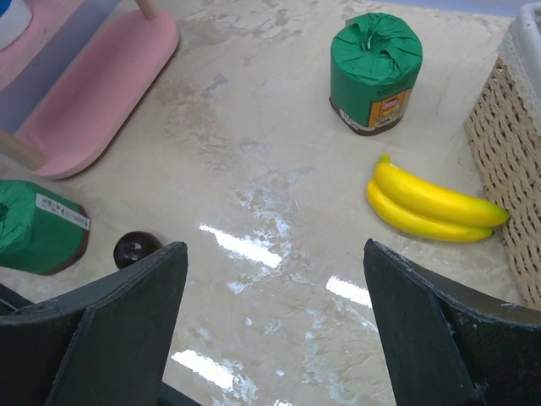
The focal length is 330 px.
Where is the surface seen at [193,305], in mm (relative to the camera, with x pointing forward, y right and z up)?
(439, -111, -129)

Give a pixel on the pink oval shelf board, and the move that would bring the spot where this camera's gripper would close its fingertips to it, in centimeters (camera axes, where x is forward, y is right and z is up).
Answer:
(102, 85), offset (45.4, -31.8, 24.3)

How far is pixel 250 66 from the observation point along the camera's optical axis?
59.2 centimetres

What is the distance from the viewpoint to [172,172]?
1.739ft

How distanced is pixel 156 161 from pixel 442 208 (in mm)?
428

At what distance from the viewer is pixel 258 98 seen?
0.559 metres

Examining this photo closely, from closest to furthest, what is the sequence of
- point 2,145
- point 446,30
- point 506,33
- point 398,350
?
point 398,350 → point 506,33 → point 2,145 → point 446,30

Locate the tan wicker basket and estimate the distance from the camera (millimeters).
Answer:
(499, 144), 384 millimeters

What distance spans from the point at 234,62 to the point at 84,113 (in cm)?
28.2

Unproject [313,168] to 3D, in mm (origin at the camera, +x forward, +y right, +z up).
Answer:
(488, 53, 58)

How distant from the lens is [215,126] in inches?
21.72

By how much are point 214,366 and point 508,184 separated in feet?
1.328

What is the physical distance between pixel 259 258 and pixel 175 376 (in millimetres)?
178

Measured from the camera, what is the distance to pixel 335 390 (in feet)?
1.219

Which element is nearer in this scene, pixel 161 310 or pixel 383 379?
pixel 161 310

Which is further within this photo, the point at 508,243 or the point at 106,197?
the point at 106,197

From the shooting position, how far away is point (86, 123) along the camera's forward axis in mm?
570

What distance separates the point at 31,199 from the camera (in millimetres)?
420

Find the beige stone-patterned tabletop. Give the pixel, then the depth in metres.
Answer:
[254, 144], 0.523 metres

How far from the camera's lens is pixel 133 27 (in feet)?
2.143

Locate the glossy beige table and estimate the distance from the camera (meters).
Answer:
(270, 169), 0.500 meters

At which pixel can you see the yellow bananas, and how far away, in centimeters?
(423, 199), 38.0 centimeters
